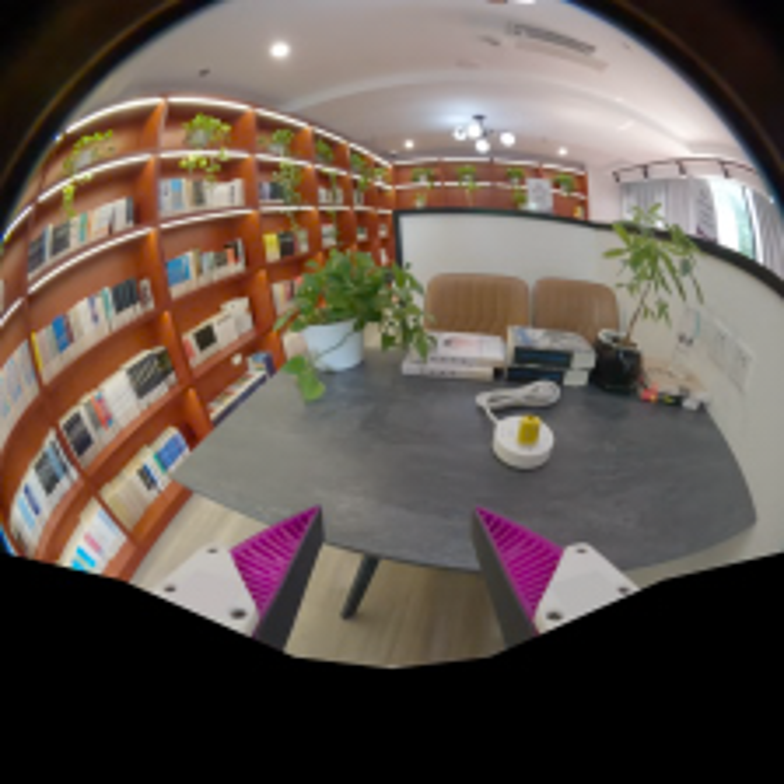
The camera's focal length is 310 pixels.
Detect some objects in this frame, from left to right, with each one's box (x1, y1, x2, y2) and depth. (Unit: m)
- green potted plant: [273, 252, 434, 402]; 0.623 m
- white plant pot: [301, 318, 364, 371]; 0.709 m
- green potted plant: [315, 136, 336, 164]; 2.237 m
- brown chair: [424, 273, 528, 340]; 1.130 m
- white cable: [476, 382, 560, 424]; 0.541 m
- white round base: [494, 416, 553, 469]; 0.430 m
- book: [508, 326, 595, 371]; 0.603 m
- yellow block: [518, 416, 539, 444]; 0.414 m
- brown chair: [532, 276, 620, 343]; 1.063 m
- green potted plant: [553, 175, 578, 196]; 3.279 m
- black plant pot: [592, 329, 640, 396]; 0.548 m

